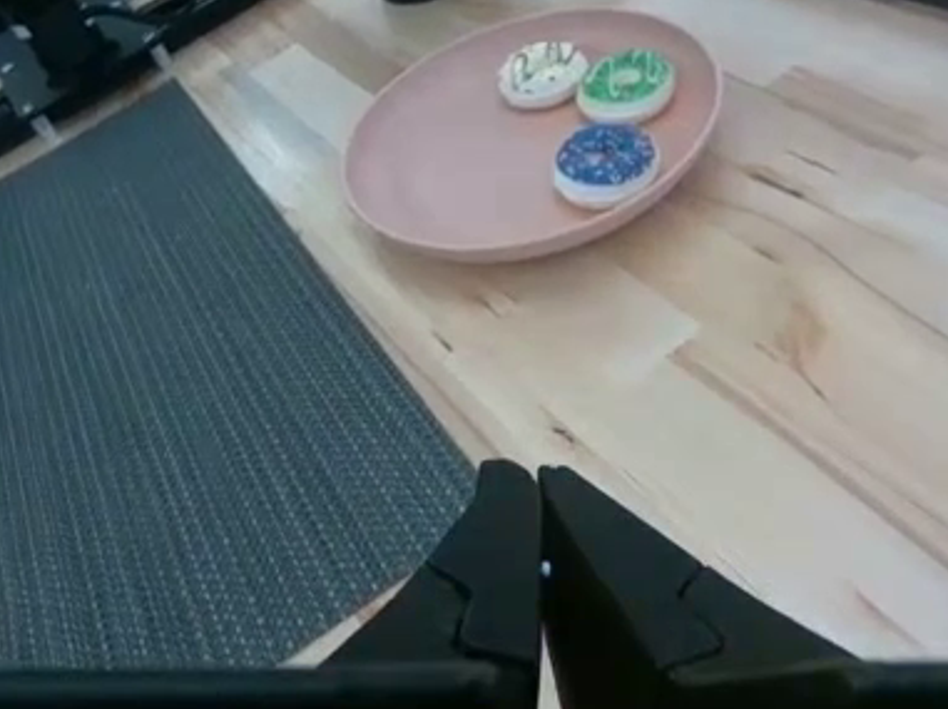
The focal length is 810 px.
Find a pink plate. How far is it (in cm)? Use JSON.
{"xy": [451, 152], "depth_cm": 44.1}
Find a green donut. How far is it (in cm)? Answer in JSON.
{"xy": [630, 75], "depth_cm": 41.0}
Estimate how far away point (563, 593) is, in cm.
8.7
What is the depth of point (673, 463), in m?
0.289
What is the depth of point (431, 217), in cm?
40.9
